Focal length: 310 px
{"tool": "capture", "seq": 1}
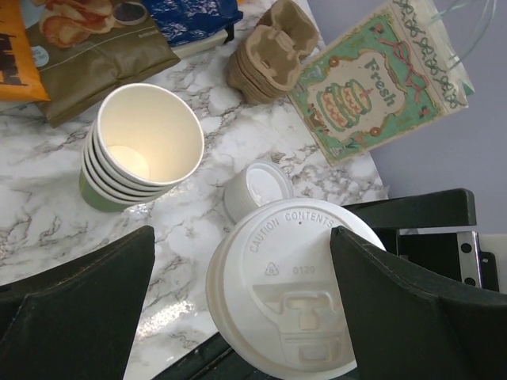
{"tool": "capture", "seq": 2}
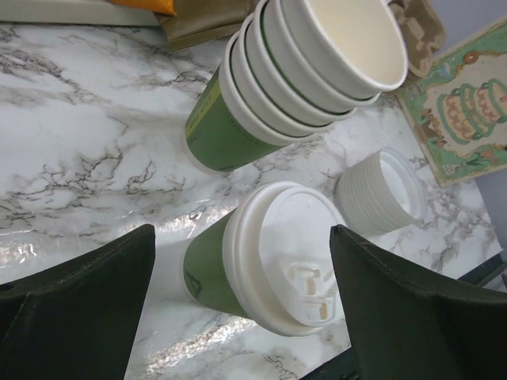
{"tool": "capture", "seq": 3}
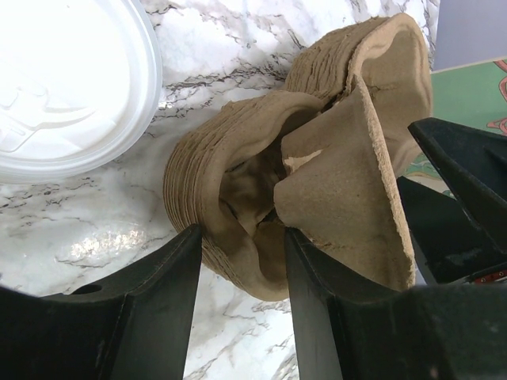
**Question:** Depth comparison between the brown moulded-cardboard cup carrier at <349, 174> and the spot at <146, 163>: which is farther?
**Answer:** the spot at <146, 163>

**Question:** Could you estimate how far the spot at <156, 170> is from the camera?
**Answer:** roughly 20.9cm

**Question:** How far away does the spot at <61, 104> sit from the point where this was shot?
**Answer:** roughly 12.2cm

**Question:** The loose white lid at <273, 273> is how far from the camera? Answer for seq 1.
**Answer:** roughly 15.7cm

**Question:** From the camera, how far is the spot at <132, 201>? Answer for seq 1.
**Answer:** roughly 29.2cm

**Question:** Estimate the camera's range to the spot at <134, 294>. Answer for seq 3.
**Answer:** roughly 6.9cm

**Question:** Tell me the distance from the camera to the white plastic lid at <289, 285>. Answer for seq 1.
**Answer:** roughly 15.5cm

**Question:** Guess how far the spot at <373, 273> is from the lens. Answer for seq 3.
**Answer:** roughly 13.7cm

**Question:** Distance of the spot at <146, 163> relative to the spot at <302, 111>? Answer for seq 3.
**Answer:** roughly 10.5cm

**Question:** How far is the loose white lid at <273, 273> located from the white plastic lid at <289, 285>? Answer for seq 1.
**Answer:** roughly 1.0cm

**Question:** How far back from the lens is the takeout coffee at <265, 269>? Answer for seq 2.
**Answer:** roughly 15.1cm

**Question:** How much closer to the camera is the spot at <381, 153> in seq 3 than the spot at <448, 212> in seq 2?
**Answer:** 42.4cm

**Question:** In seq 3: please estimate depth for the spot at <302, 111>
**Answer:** roughly 18.2cm

